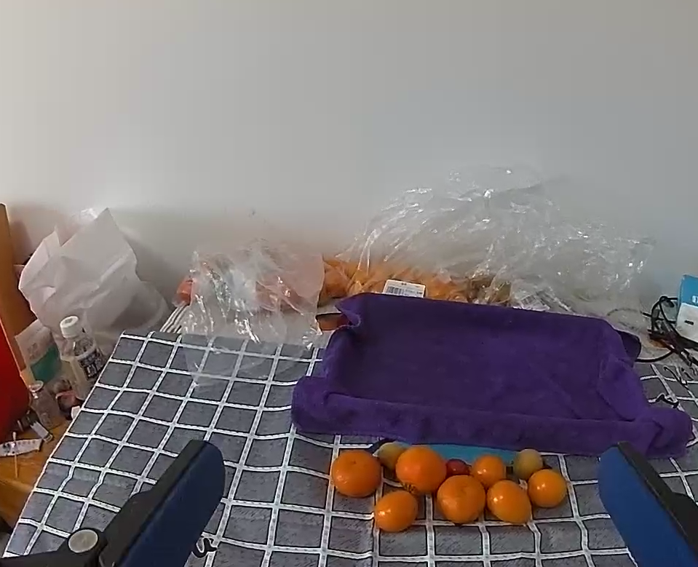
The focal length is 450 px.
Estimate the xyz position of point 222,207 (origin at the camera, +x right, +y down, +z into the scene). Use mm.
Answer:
(-206, -124, 699)

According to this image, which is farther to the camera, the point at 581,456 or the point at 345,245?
the point at 345,245

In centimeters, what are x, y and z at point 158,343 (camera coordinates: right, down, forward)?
(-23.7, 6.9, 51.4)

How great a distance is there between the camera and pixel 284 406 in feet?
1.44

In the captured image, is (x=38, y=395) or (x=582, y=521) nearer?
(x=582, y=521)

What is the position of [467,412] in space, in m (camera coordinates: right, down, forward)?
(0.105, 0.116, 0.382)

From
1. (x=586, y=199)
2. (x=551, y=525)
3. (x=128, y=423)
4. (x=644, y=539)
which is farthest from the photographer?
(x=586, y=199)

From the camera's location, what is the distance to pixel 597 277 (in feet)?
1.96

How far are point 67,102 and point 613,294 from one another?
0.97 m

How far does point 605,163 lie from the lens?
23.46 inches

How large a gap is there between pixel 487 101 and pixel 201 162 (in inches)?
17.40

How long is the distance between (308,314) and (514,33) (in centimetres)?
48.1

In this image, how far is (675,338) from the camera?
51.7 cm

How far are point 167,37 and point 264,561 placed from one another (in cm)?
70.0

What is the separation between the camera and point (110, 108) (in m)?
0.64

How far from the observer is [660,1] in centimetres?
46.6

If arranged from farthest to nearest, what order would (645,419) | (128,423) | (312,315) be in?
(312,315), (128,423), (645,419)

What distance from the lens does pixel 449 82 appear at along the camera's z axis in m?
0.58

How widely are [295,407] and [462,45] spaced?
51.8 centimetres

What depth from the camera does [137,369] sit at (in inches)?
18.99

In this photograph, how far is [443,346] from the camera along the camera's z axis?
20.70 inches

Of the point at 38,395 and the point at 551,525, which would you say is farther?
the point at 38,395

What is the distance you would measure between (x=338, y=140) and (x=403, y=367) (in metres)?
0.35
